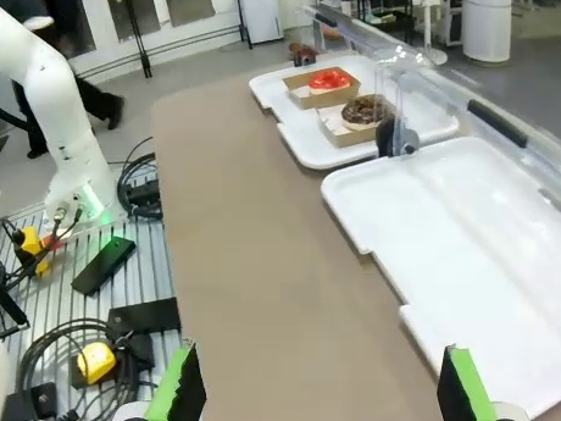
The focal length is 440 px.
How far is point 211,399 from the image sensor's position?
1.463ft

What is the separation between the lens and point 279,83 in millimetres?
1037

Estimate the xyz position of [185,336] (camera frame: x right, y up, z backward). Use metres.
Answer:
(-0.117, -0.152, -0.519)

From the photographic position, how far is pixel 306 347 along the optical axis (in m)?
0.483

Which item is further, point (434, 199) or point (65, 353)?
point (65, 353)

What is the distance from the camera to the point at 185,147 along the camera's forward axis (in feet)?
2.912

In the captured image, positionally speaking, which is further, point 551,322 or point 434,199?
point 434,199

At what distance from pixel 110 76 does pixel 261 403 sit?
4.221 m

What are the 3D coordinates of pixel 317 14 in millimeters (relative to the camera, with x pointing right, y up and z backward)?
(70, 392, -824)

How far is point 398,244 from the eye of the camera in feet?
1.884

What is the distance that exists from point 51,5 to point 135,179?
342.5 cm

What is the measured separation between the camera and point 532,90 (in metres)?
2.652

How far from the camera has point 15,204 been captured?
2620 mm

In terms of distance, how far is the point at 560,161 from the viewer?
1.235 ft

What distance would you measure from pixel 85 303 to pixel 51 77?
17.46 inches

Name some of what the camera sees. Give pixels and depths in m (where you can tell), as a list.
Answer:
- chocolate donut (364, 111)
- red-glazed donut (327, 78): 0.967 m

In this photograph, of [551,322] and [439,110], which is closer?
[551,322]

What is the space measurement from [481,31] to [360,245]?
3301 millimetres
